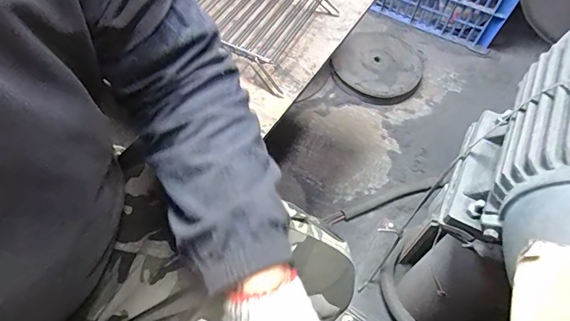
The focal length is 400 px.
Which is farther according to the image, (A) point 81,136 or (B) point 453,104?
(B) point 453,104

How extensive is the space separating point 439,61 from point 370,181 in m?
0.564

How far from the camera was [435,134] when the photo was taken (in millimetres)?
1198

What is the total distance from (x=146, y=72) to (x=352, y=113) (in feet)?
3.128

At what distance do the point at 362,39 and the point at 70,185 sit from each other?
4.006 feet

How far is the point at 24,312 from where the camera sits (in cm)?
30.8

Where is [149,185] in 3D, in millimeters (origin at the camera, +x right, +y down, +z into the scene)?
(-161, 30, 477)

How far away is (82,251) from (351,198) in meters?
0.806

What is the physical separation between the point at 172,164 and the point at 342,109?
0.929m

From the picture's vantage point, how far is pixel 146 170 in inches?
18.94

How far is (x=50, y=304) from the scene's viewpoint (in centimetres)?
33.1

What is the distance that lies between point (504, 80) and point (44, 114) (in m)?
1.402

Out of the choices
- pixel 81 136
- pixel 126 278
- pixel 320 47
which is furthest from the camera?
pixel 320 47

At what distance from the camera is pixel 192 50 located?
13.26 inches

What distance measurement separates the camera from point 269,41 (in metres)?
0.639

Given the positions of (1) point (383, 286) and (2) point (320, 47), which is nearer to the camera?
(2) point (320, 47)

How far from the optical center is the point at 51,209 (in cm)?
28.1

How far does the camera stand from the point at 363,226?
3.338 ft

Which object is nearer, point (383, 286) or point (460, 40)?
point (383, 286)

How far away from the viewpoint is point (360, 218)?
102.6cm

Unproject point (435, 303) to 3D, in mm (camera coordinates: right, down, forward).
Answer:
(298, 284, 811)

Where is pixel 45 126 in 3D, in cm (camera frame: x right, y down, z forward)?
(-15.2, -2.1, 25.1)

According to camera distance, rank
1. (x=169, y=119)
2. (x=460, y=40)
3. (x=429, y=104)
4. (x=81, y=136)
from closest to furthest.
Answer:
(x=81, y=136) → (x=169, y=119) → (x=429, y=104) → (x=460, y=40)
